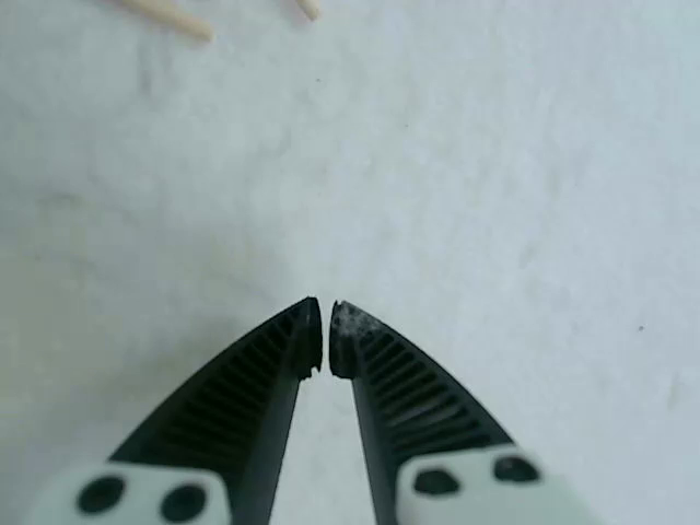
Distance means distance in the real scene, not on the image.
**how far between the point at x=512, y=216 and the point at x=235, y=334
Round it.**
Approximately 0.13 m.

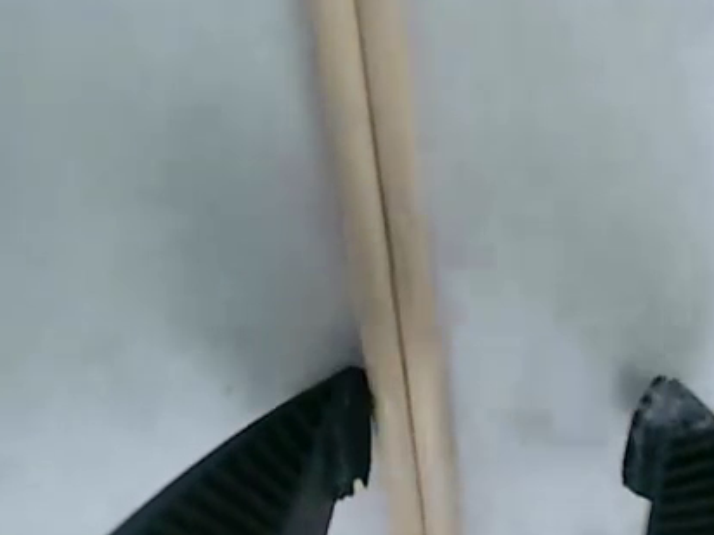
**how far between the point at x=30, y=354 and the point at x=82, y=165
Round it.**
Approximately 0.04 m.

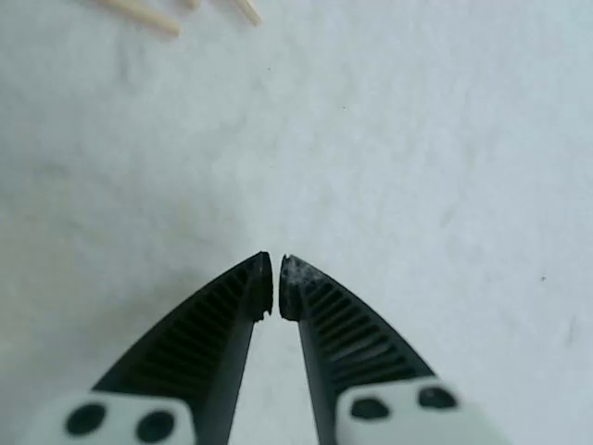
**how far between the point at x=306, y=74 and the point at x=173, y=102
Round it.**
Approximately 0.06 m.

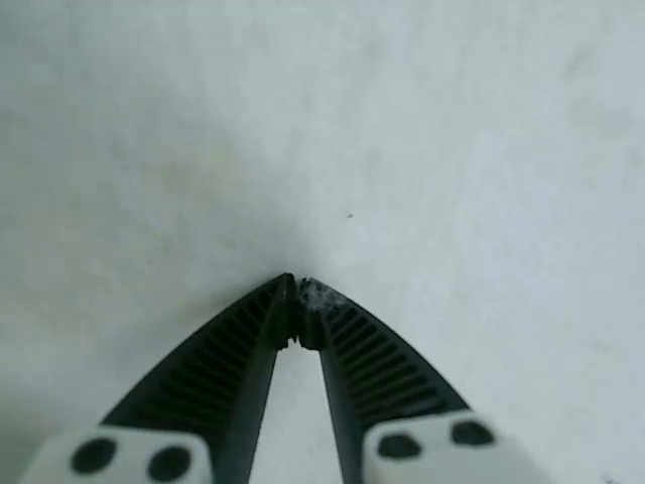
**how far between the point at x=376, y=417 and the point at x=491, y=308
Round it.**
Approximately 0.09 m.

